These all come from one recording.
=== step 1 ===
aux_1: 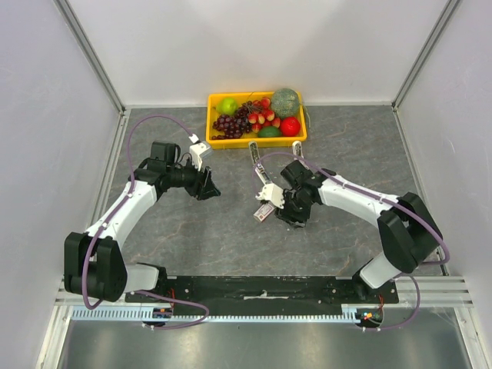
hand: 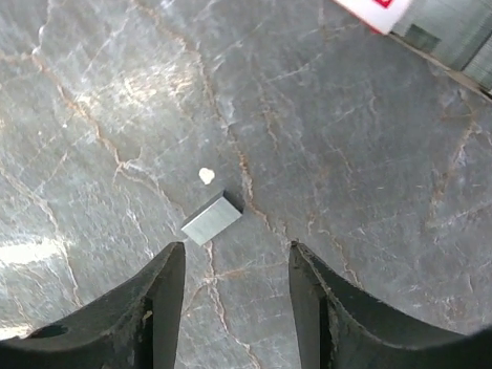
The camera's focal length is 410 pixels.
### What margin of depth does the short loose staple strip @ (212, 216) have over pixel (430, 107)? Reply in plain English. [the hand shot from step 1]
It's 0.024 meters farther away.

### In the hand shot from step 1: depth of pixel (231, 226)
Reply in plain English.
I'd estimate 0.184 meters.

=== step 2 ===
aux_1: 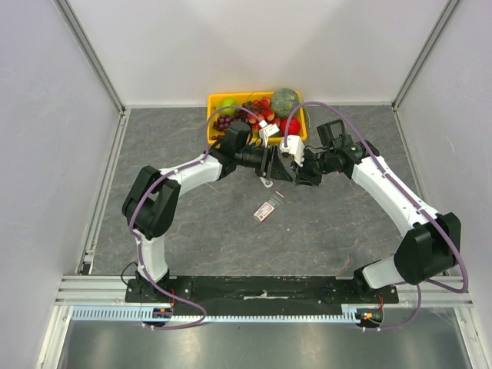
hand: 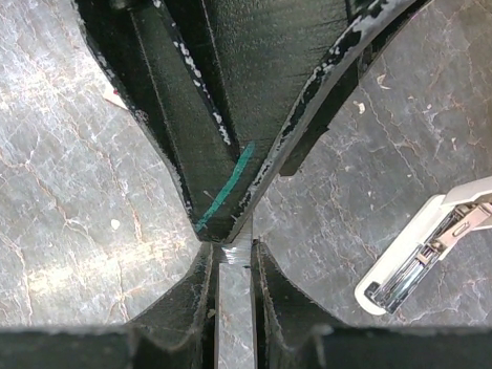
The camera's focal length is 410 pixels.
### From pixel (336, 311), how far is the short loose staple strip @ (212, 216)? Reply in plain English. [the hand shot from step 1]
Best guess: 0.099 meters.

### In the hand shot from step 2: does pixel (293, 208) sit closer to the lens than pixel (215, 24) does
Nope.

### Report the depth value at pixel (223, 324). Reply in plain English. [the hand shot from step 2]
Its depth is about 0.315 meters.

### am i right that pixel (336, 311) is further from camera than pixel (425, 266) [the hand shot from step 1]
Nope.

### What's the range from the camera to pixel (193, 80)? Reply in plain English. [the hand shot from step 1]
The depth is 0.153 meters.

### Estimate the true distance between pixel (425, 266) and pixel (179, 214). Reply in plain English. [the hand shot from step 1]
My estimate is 0.115 meters.

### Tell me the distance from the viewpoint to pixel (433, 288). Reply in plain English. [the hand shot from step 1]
0.194 meters, roughly.

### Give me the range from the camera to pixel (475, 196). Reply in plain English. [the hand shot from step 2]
Around 0.263 meters.

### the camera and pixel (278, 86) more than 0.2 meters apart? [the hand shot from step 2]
Nope.

